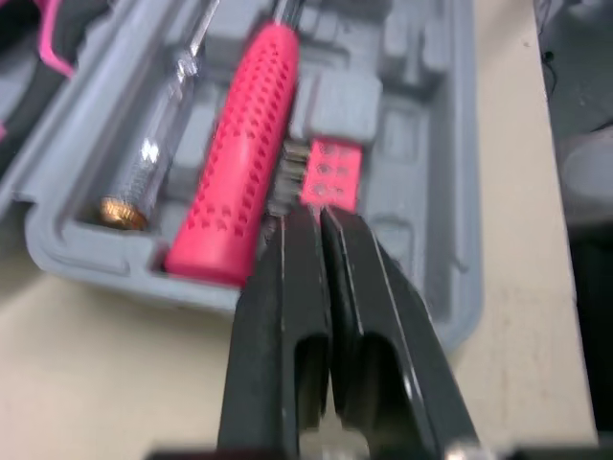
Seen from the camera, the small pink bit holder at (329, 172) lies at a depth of 4 inches.
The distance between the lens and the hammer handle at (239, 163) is 4 inches.
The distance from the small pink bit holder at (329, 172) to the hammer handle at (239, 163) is 1 inch.
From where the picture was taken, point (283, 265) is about 3 inches away.
